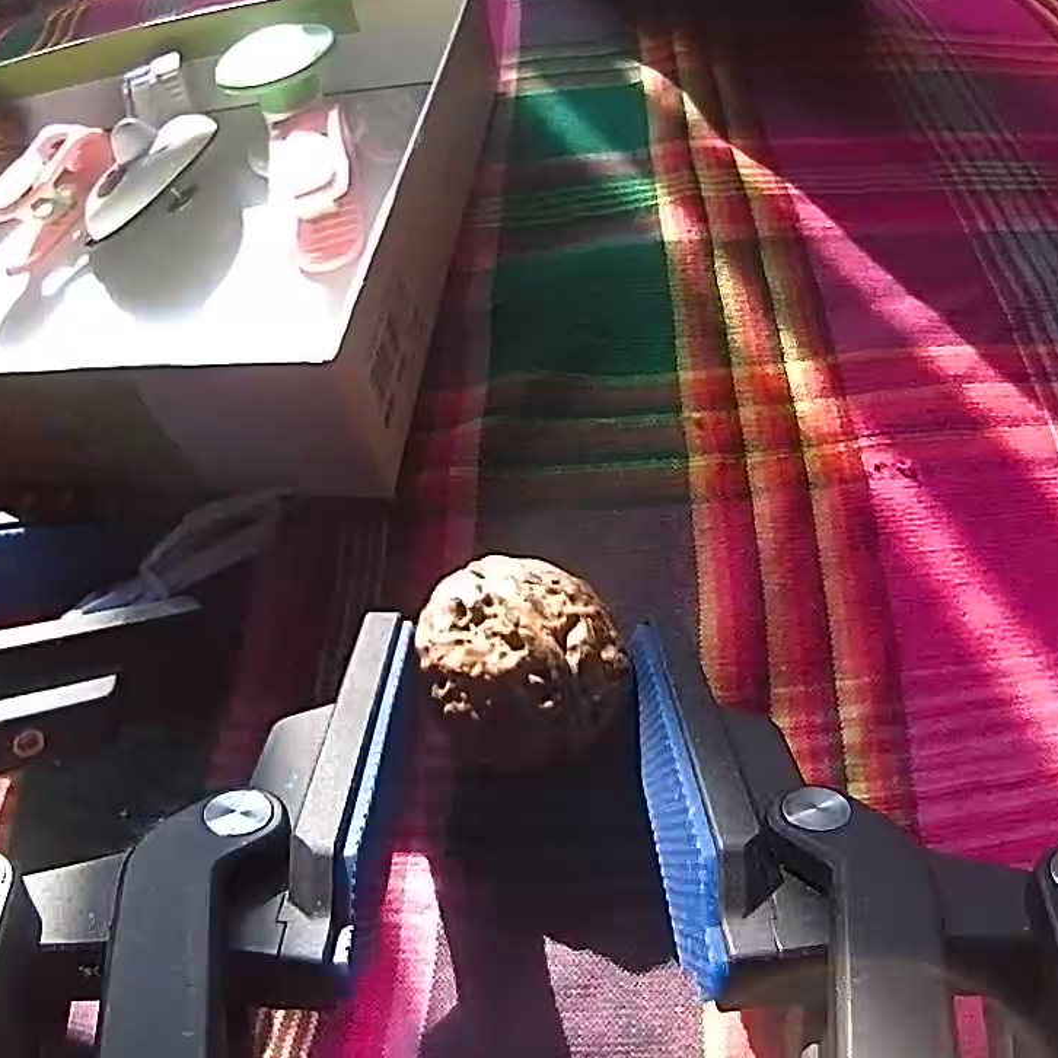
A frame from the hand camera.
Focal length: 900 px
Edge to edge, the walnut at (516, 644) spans 2.6 centimetres.
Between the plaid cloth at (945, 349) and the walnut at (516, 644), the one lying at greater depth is the plaid cloth.
